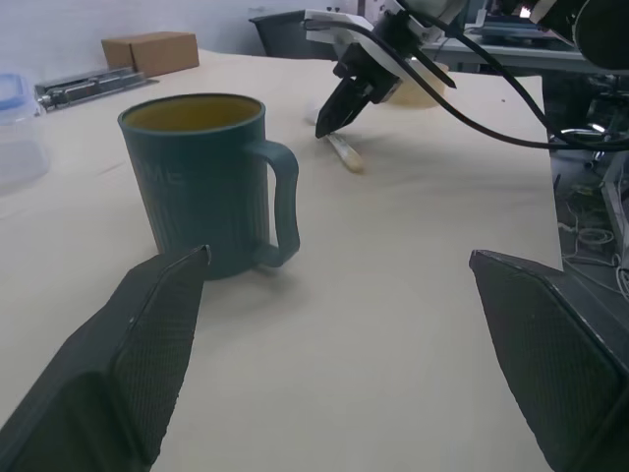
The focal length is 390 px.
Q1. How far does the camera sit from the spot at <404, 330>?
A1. 20.4 centimeters.

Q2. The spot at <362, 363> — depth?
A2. 18.7 centimeters.

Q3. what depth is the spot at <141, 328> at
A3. 6.3 centimeters.

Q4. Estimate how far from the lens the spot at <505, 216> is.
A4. 29.9 centimeters.

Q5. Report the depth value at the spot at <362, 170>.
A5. 36.6 centimeters.

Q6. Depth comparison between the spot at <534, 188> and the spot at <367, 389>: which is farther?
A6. The spot at <534, 188>.

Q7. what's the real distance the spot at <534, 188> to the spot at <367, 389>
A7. 25.8 centimeters.

